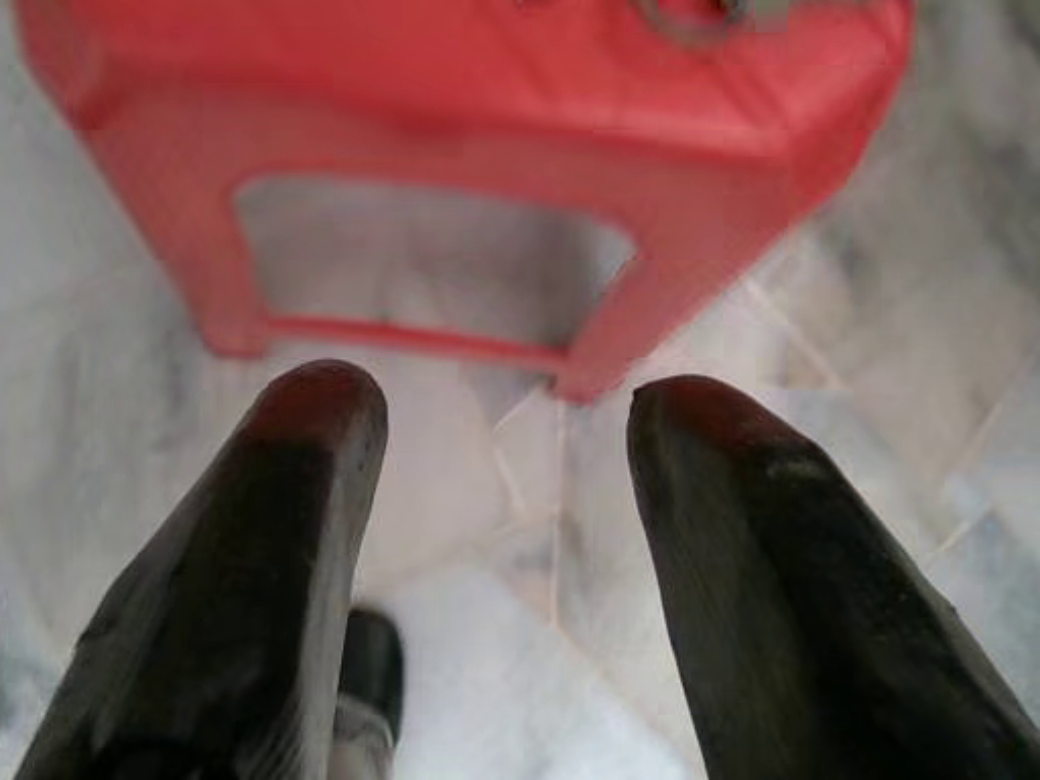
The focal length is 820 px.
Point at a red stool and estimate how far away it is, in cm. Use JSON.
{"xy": [230, 27], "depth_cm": 22.5}
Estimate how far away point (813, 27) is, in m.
0.233
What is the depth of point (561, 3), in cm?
22.9
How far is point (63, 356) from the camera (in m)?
0.639
